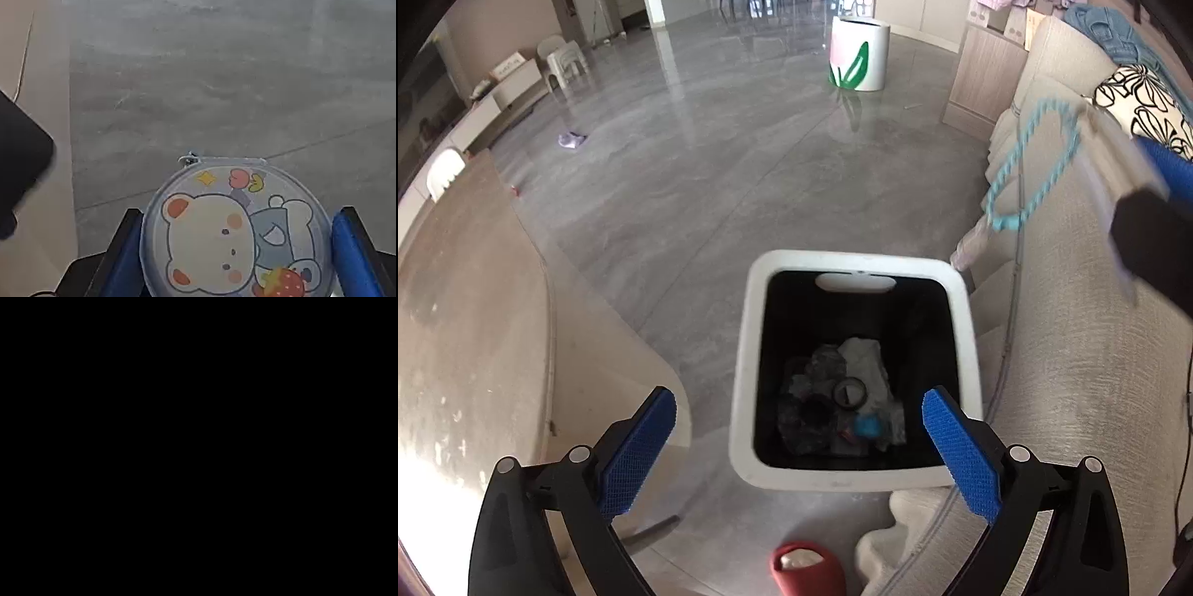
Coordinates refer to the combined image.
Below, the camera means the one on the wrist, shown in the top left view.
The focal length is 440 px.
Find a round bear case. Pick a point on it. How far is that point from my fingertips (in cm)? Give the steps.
Where the fingertips would meet: pixel (246, 235), depth ≈ 12.9 cm
Round bear case: pixel (234, 258), depth ≈ 10.5 cm
Forward = object depth - fingertip depth = 10.5 - 12.9 = -2.4 cm
Right of the fingertips ≈ -0.3 cm
Down from the fingertips ≈ -0.1 cm
Total distance = √(forward² + right² + down²) = √((-2.4)² + (-0.3)² + (-0.1)²) = 2.4 cm
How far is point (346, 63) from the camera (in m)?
1.099
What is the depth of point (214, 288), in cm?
10.1
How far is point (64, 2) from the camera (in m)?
1.300
